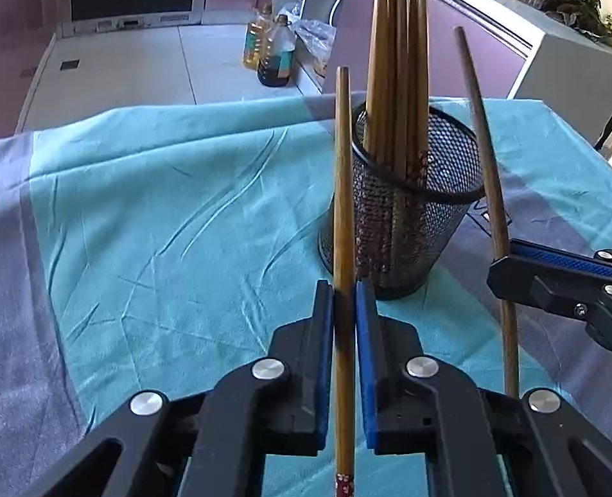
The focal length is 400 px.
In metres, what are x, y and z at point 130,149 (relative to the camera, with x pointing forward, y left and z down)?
(0.277, 0.136, -0.071)

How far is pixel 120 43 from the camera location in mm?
1797

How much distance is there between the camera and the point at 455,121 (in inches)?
8.86

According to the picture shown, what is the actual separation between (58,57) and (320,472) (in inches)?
88.76

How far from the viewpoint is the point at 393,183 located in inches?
7.10

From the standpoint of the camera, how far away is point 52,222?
22.7 cm

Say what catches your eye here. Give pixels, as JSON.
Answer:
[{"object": "black mesh cup", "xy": [401, 218]}, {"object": "wooden chopstick", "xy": [343, 174]}]

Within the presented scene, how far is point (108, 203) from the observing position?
0.248 m

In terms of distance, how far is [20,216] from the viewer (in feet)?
0.716

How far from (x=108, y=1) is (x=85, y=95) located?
0.773 m

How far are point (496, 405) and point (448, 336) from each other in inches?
6.94

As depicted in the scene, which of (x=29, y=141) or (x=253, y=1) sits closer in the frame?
(x=29, y=141)

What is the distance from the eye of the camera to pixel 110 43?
5.872 feet

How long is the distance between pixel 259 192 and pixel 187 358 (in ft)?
0.446

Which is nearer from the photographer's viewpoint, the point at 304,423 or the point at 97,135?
the point at 304,423

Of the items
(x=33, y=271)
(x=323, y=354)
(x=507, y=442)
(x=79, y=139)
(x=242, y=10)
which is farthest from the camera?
(x=242, y=10)

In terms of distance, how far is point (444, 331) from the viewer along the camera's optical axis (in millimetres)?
243

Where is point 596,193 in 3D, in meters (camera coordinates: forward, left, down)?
(0.380, -0.348, -0.054)
